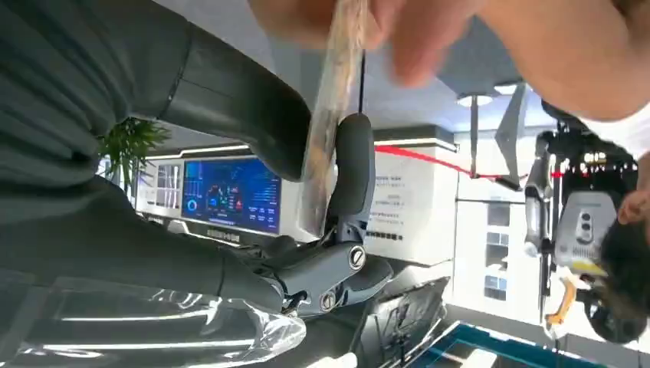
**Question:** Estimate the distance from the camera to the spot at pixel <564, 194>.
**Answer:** 4.8 feet

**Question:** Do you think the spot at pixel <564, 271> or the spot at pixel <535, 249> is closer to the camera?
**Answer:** The spot at pixel <564, 271>

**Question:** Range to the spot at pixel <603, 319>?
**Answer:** 4.6 feet

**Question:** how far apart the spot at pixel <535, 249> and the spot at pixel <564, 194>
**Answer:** 1.1 feet

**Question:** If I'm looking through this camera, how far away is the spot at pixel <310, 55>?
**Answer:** 3.5 feet

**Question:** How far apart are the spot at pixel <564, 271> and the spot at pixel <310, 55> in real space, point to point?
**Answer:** 4.5 feet

